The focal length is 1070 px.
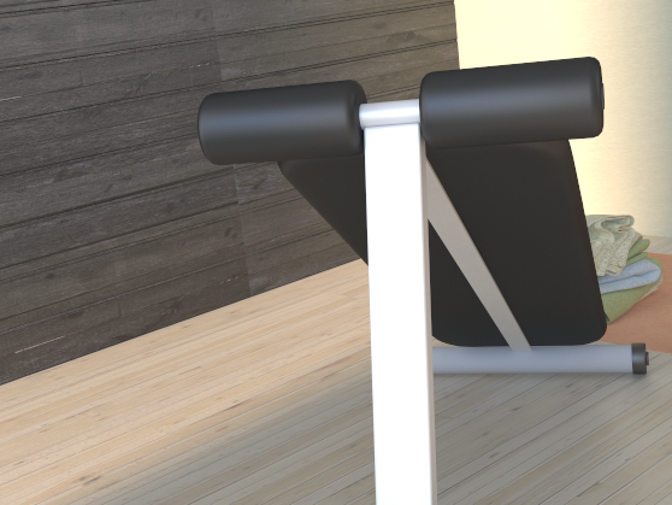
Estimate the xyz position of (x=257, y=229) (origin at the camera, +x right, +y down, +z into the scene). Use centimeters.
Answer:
(-23, -7, 315)

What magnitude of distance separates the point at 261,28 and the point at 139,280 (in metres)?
0.82

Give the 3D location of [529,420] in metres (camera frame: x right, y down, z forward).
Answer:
(0.37, 0.32, 2.08)

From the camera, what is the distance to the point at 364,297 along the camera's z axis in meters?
3.03

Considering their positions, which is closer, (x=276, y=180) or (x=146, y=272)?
(x=146, y=272)

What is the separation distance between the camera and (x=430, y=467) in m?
1.13

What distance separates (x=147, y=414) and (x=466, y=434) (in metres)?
0.72

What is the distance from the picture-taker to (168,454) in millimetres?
2096

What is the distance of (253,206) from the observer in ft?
10.3

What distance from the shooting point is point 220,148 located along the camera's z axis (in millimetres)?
1189

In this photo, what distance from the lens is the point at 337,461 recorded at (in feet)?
6.53

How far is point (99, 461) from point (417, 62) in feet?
6.39

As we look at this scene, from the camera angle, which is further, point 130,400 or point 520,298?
point 130,400

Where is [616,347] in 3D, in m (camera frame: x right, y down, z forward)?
(0.58, 0.20, 2.24)

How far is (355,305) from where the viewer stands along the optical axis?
9.71 ft

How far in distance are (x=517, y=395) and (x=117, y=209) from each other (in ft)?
3.92

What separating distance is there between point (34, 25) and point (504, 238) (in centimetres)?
154

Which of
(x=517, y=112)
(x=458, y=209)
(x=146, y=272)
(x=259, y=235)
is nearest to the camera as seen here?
(x=517, y=112)

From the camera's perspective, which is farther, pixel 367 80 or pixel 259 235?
pixel 367 80

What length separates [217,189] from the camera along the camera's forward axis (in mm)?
3033

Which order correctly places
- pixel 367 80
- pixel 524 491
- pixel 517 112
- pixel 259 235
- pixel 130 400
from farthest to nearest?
1. pixel 367 80
2. pixel 259 235
3. pixel 130 400
4. pixel 524 491
5. pixel 517 112

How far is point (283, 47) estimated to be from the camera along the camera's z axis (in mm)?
3156

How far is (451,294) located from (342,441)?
0.41 m
